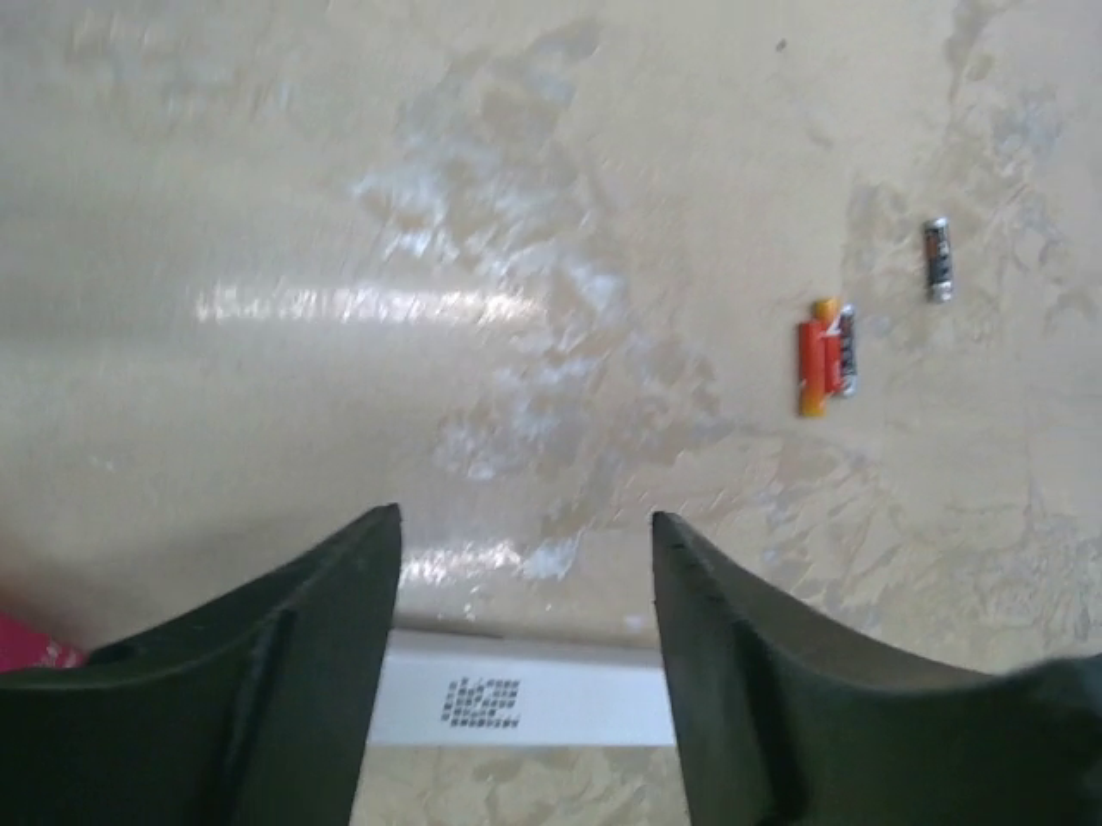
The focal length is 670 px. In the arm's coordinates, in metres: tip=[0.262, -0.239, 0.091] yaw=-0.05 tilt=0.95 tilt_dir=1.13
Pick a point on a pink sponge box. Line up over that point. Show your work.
Pink sponge box: at (28, 654)
Where the gripper would land: (414, 494)
Offset right in the image: about -0.099 m
Offset up in the image: about -0.031 m
Image right, in the arm's axes = (cos(yaw), sin(yaw)) = (cos(-0.05), sin(-0.05)) = (0.999, -0.050)
Image up, in the arm's axes = (-sin(yaw), cos(yaw)) = (0.050, 0.999)
Move = offset right * image right + offset up * image up = -0.099 * (0.999, -0.050) + (-0.031) * (0.050, 0.999) = (-0.100, -0.026) m
Target = tip + move = (0.262, -0.239) + (-0.100, -0.026) = (0.162, -0.265) m
Length of the move = sqrt((-0.100)^2 + (-0.026)^2) = 0.103 m
Already lined up (within 0.02 m)? 0.103 >= 0.02, so no
